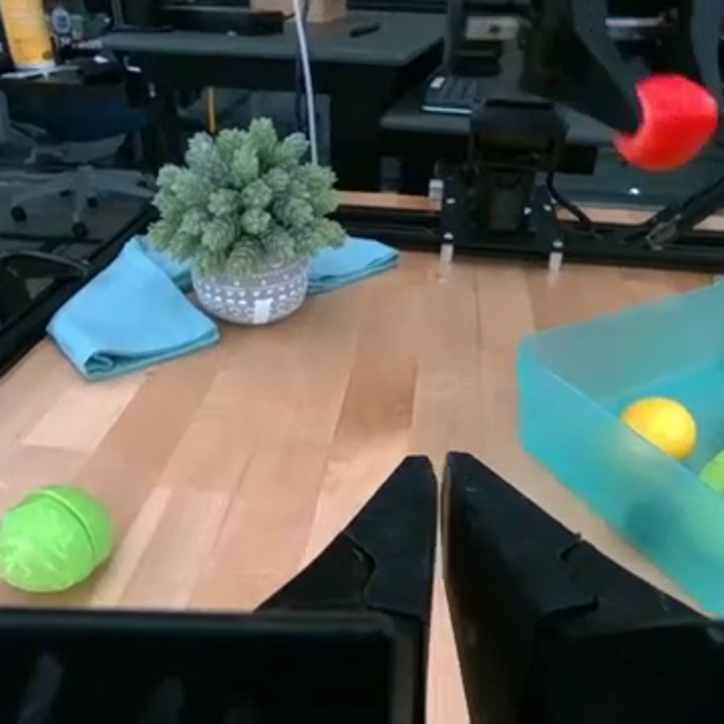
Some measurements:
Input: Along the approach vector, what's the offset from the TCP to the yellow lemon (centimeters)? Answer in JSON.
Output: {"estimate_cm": 24.7}
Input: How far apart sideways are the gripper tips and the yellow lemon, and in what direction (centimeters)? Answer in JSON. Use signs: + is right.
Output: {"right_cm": 15.4}
